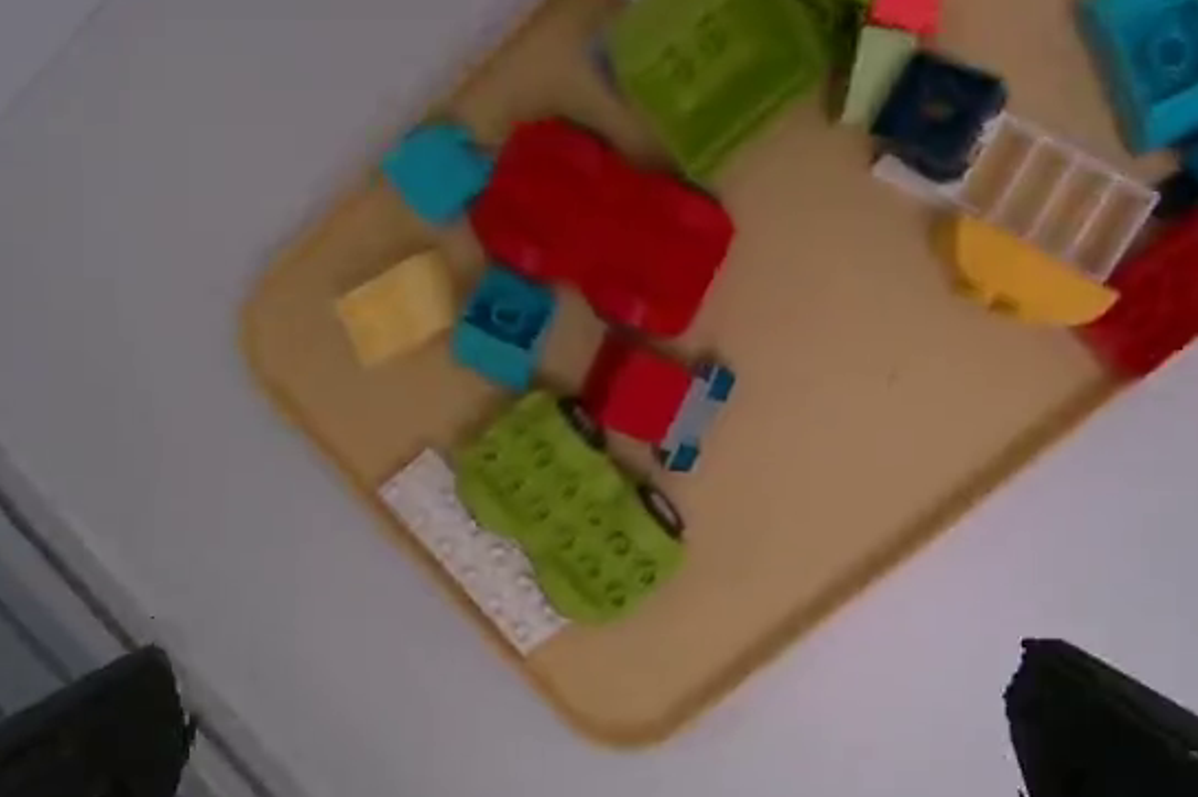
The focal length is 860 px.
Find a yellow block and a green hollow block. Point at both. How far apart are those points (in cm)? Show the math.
Yellow block: at (395, 309), depth ≈ 35.2 cm
Green hollow block: at (714, 53), depth ≈ 32.0 cm
Offset in the image plane ≈ 15.7 cm
Depth offset = 35.2 - 32.0 = 3.2 cm
Distance = √(offset in the image plane² + depth offset²) = √(15.7² + 3.2²) = 16.0 cm
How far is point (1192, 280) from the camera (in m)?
0.31
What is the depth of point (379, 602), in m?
0.40
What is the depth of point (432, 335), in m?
0.35
